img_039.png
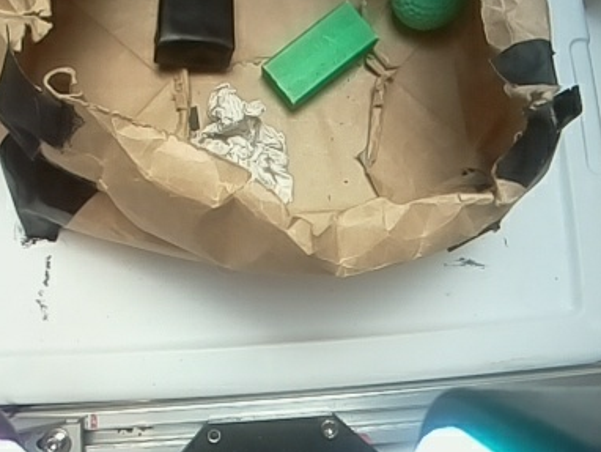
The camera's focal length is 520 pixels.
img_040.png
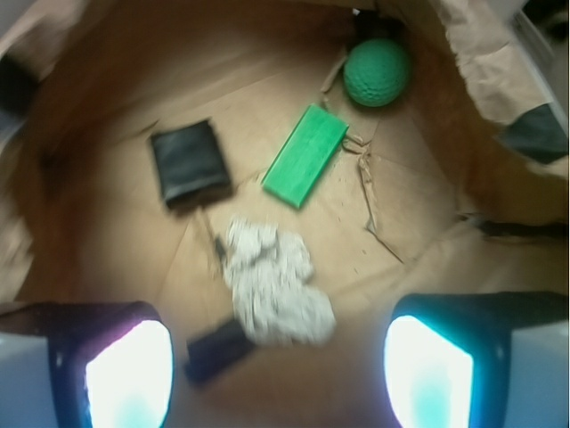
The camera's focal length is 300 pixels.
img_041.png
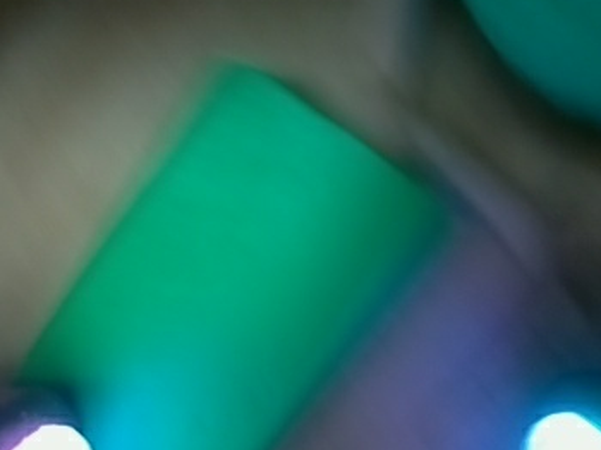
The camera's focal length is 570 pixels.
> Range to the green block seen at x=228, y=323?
The z-distance from the camera to the green block seen at x=228, y=323 is 75 mm.
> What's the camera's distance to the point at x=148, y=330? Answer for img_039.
The scene depth at the point at x=148, y=330 is 279 mm.
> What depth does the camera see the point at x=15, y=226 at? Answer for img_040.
In camera coordinates, the point at x=15, y=226 has a depth of 110 mm.
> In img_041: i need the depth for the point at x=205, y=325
The point at x=205, y=325 is at a depth of 76 mm.
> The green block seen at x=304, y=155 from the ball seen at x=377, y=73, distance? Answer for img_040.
A string stretched from the green block seen at x=304, y=155 to the ball seen at x=377, y=73 would measure 66 mm.
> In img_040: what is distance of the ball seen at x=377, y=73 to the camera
In camera coordinates, the ball seen at x=377, y=73 has a depth of 174 mm.
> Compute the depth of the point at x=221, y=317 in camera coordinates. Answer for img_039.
The z-distance from the camera to the point at x=221, y=317 is 287 mm.
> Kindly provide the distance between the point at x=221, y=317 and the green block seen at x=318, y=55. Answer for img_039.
Measured point to point, the point at x=221, y=317 and the green block seen at x=318, y=55 are 157 mm apart.
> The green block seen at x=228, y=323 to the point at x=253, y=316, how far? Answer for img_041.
The real-world distance between the green block seen at x=228, y=323 and the point at x=253, y=316 is approximately 3 mm.
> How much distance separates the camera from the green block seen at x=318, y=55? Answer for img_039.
The camera sees the green block seen at x=318, y=55 at a depth of 302 mm.
